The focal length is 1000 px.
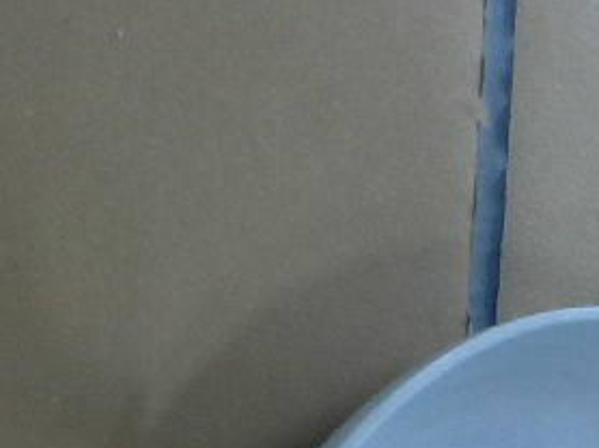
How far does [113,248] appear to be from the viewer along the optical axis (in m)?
0.191

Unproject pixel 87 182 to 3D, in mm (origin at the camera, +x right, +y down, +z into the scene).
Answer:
(-40, -8, 188)

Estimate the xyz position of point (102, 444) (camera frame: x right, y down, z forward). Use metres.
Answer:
(-0.038, 0.042, 0.190)

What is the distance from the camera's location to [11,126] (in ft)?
0.589

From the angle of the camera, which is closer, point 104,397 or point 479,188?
point 104,397

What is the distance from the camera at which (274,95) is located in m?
0.211

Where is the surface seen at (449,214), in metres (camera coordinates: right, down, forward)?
(0.034, -0.002, 0.237)

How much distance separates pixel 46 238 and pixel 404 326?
8.6cm

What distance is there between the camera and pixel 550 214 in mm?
254

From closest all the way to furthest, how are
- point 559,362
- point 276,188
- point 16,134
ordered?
point 16,134 → point 276,188 → point 559,362

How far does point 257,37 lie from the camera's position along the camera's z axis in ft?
0.683

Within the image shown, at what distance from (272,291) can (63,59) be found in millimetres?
65

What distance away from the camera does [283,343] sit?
0.212 m

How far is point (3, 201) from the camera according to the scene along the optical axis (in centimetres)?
17.9

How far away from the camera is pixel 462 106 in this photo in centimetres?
23.8

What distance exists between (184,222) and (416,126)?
63 millimetres

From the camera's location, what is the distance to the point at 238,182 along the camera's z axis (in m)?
0.206

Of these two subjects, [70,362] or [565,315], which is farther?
[565,315]

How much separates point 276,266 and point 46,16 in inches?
2.75

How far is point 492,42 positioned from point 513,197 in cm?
3.8

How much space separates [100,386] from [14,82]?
60 millimetres

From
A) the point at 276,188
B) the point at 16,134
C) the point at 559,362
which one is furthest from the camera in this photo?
the point at 559,362

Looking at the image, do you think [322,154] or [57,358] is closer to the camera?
[57,358]
